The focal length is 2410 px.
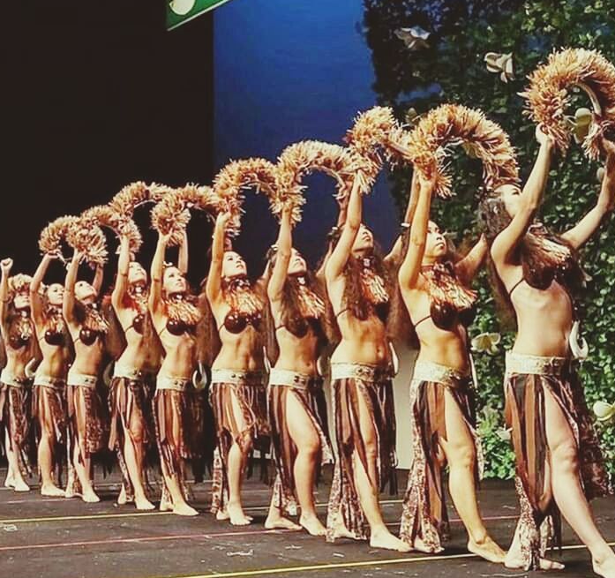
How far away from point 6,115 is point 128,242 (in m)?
6.38

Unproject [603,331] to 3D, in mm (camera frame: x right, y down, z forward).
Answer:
(1761, 252, 14380)

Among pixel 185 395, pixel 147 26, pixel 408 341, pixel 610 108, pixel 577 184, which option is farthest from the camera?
pixel 147 26

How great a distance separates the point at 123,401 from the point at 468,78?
13.6 ft

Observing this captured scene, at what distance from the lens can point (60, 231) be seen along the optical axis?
13.8 meters

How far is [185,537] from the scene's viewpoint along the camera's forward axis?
1020 cm

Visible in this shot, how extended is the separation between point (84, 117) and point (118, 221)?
6.27 meters

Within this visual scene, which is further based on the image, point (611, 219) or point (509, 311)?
point (611, 219)

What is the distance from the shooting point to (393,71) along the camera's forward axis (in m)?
16.7

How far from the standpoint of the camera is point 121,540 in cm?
1013

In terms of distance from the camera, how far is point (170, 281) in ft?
40.1

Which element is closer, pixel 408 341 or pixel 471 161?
pixel 408 341

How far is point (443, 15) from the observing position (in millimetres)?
16219

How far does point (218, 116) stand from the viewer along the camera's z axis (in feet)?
64.0

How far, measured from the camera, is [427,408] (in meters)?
8.82

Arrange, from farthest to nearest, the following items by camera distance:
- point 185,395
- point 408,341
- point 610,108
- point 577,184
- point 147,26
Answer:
point 147,26 > point 577,184 > point 185,395 > point 408,341 > point 610,108

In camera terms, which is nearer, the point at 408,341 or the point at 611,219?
the point at 408,341

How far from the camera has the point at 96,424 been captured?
1358cm

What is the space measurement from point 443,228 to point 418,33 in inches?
53.5

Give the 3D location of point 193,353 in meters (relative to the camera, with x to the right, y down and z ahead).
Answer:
(-0.58, 0.33, 12.30)

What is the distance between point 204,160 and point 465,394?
35.7 feet

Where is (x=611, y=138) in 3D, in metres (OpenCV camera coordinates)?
(0.98, -0.48, 7.79)

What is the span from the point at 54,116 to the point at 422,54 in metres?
3.76
